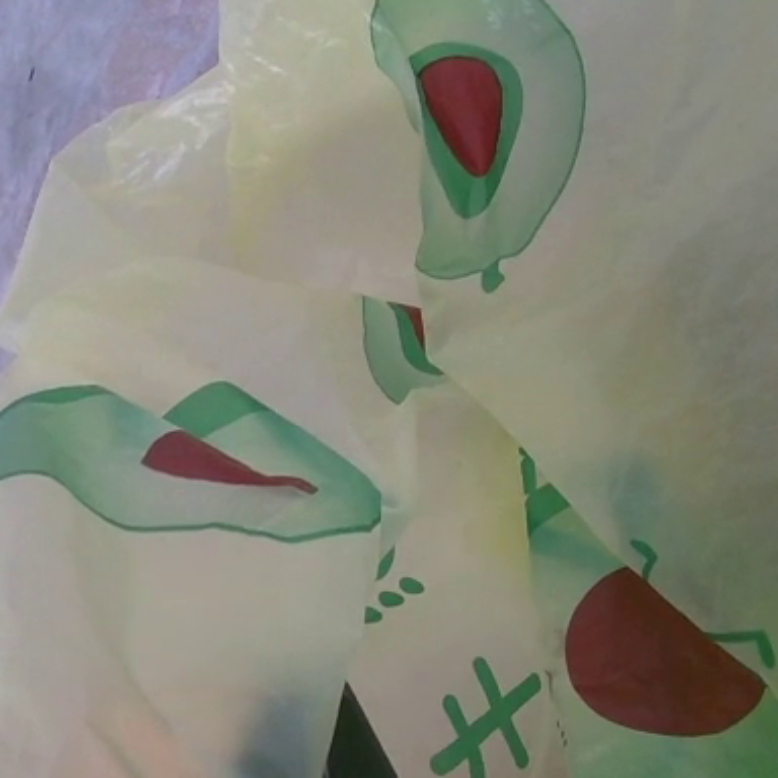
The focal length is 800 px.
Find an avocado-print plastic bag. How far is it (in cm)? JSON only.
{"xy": [471, 369], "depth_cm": 22.7}
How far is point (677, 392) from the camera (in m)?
0.20
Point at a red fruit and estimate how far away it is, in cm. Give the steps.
Location: (645, 667)
Edges: (611, 720), (693, 625)
Span in pixels = √((693 − 611)² + (720 − 625)²) = 125 px
Physical span ≈ 3.3 cm
Distance = focal length × physical span ÷ span in pixels = 800 × 3.3 ÷ 125 = 21.1 cm
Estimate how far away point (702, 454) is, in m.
0.20
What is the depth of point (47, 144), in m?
0.52
